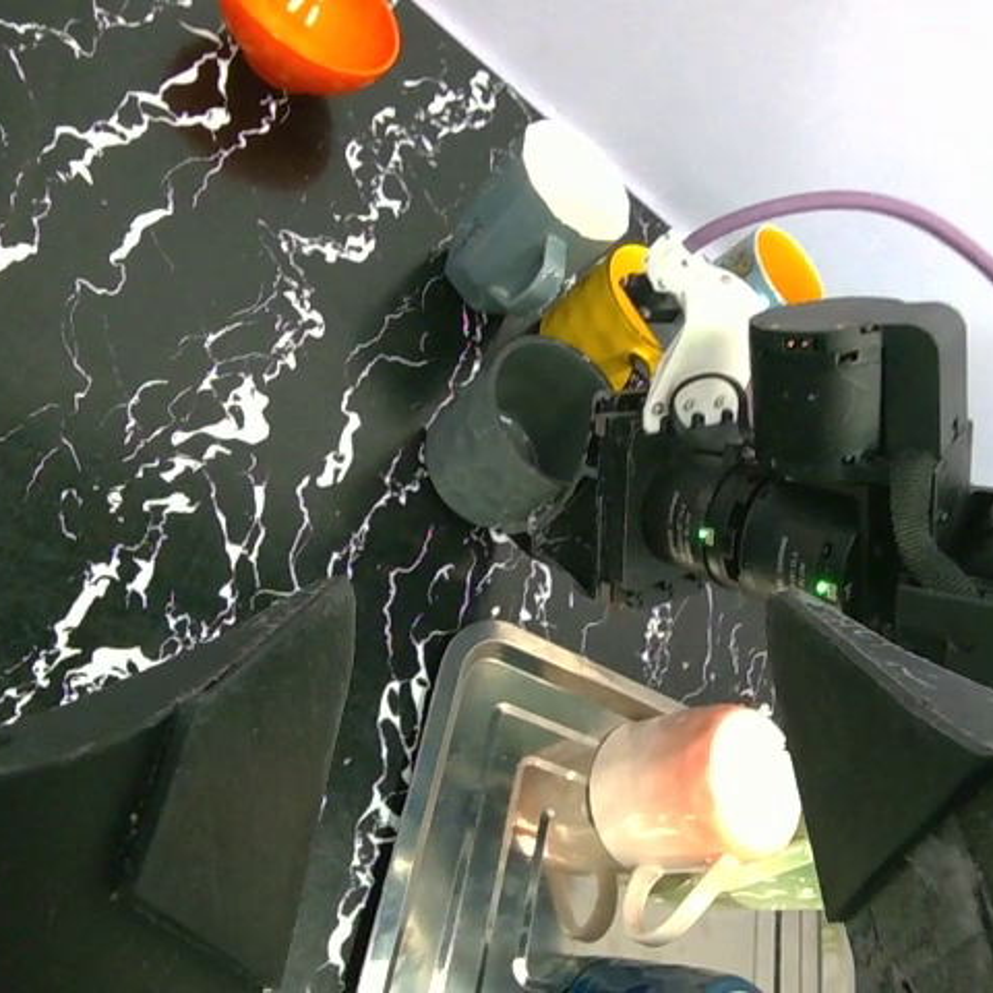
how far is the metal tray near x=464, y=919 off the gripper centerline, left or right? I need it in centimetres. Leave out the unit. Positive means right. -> -5.2
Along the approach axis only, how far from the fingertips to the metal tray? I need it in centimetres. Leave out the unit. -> 1.6
